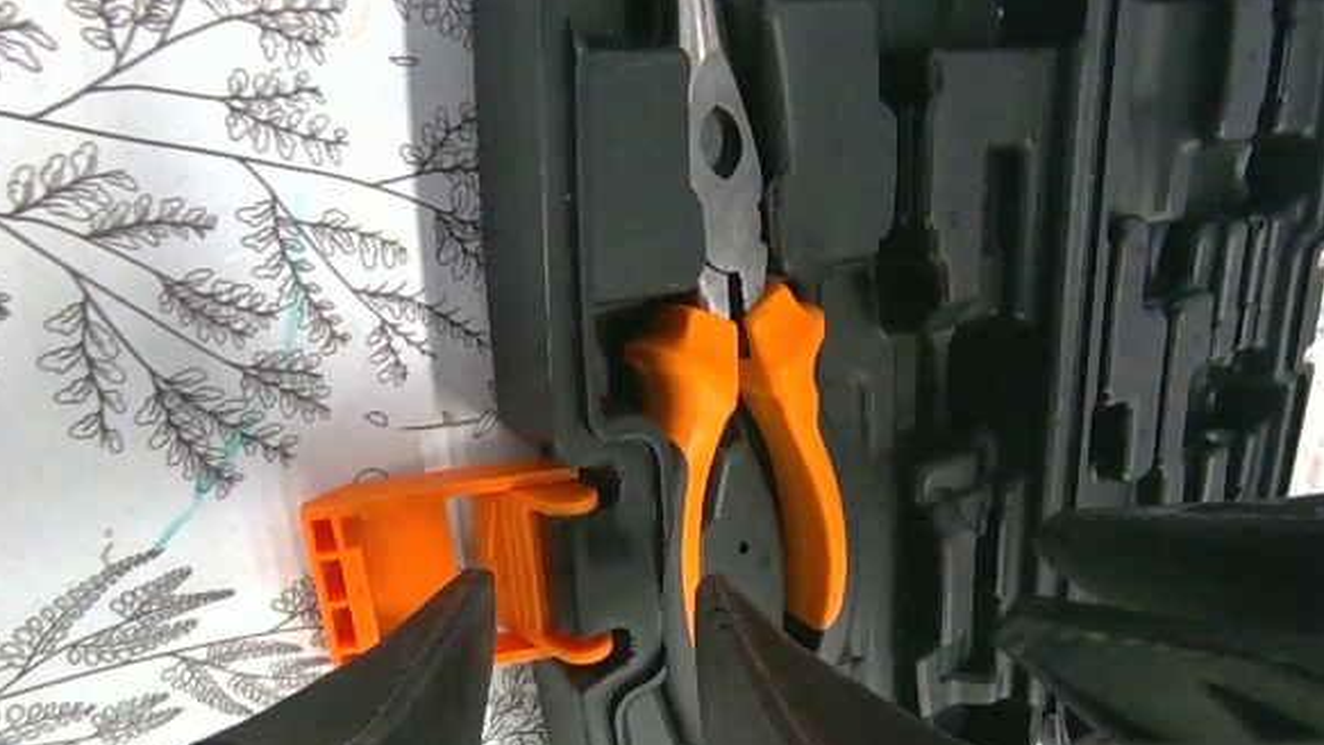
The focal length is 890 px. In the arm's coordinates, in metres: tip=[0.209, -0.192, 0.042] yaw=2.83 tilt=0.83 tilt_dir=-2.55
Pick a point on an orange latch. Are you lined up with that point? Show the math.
Orange latch: pixel (382, 543)
Spot straight below the gripper: (576, 581)
Offset right in the picture ≈ -0.024 m
Offset up in the picture ≈ 0.004 m
Picture right, in the arm's axes = (cos(yaw), sin(yaw)) = (cos(2.83), sin(2.83)) = (-0.952, 0.307)
Picture up, in the arm's axes = (-sin(yaw), cos(yaw)) = (-0.307, -0.952)
Move = offset right × picture right + offset up × picture up = -0.024 × (-0.952, 0.307) + 0.004 × (-0.307, -0.952) = (0.022, -0.011) m
Target = tip + move = (0.209, -0.192) + (0.022, -0.011) = (0.231, -0.203) m
Distance to move = √(0.022² + (-0.011)²) = 0.025 m
Lined up (within 0.02 m)? 0.025 ≥ 0.02, so no
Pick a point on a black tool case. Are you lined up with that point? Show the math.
Black tool case: pixel (1043, 135)
Spot straight below the gripper: (576, 581)
Offset right in the picture ≈ 0.128 m
Offset up in the picture ≈ 0.081 m
Picture right, in the arm's axes = (cos(yaw), sin(yaw)) = (cos(2.83), sin(2.83)) = (-0.952, 0.307)
Picture up, in the arm's axes = (-sin(yaw), cos(yaw)) = (-0.307, -0.952)
Move = offset right × picture right + offset up × picture up = 0.128 × (-0.952, 0.307) + 0.081 × (-0.307, -0.952) = (-0.147, -0.038) m
Target = tip + move = (0.209, -0.192) + (-0.147, -0.038) = (0.062, -0.230) m
Distance to move = √((-0.147)² + (-0.038)²) = 0.152 m
Lined up (within 0.02 m)? 0.152 ≥ 0.02, so no
